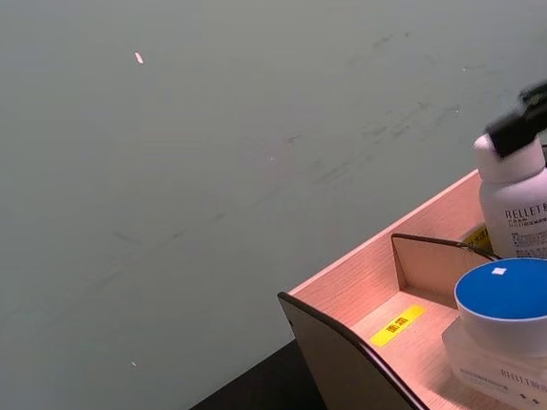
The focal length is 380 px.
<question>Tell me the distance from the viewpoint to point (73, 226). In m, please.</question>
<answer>0.357 meters.</answer>
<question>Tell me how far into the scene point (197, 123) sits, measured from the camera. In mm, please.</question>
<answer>386 millimeters.</answer>
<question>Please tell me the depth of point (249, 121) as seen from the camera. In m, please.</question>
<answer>0.407 meters.</answer>
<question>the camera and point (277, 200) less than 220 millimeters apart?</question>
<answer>Nope.</answer>
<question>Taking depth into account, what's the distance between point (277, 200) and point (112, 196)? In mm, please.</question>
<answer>177 millimeters.</answer>
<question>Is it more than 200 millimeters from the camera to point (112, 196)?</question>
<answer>Yep.</answer>
